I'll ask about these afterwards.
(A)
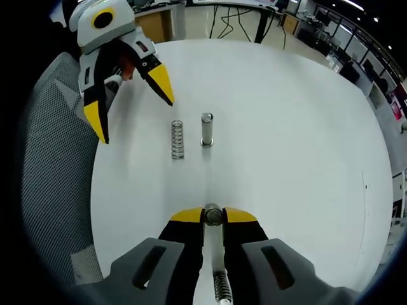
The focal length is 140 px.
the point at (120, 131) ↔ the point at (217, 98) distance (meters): 0.166
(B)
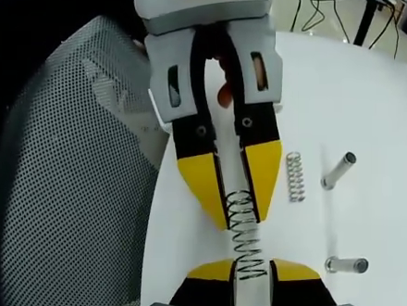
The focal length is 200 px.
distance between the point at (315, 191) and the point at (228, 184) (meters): 0.091
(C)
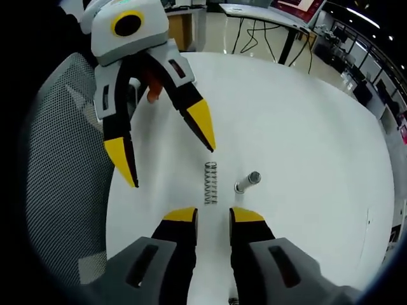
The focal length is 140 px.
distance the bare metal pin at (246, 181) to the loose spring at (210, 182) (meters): 0.058
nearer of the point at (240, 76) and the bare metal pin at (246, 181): bare metal pin at (246, 181)
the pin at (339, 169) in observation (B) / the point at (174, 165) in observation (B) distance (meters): 0.173
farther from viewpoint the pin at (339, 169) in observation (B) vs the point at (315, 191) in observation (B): point at (315, 191) in observation (B)
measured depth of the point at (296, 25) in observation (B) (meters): 0.723
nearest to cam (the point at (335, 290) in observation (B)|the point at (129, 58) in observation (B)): point at (335, 290) in observation (B)
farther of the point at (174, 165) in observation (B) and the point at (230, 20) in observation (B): point at (174, 165) in observation (B)
